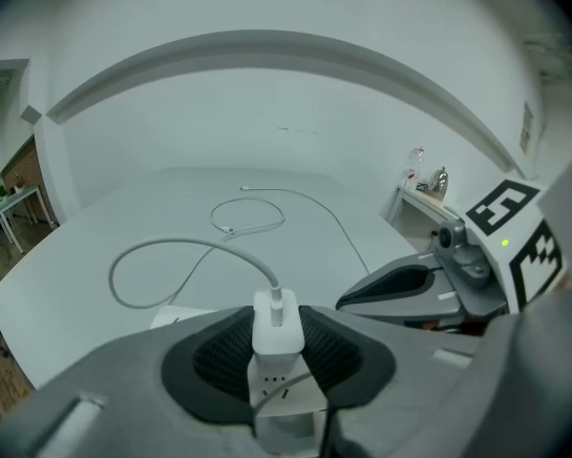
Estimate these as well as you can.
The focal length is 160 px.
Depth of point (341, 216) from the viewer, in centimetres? 42
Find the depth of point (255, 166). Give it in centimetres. 93
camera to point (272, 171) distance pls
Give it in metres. 0.84
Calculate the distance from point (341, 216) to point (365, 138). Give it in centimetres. 78
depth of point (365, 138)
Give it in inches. 34
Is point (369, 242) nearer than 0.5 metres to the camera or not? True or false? true
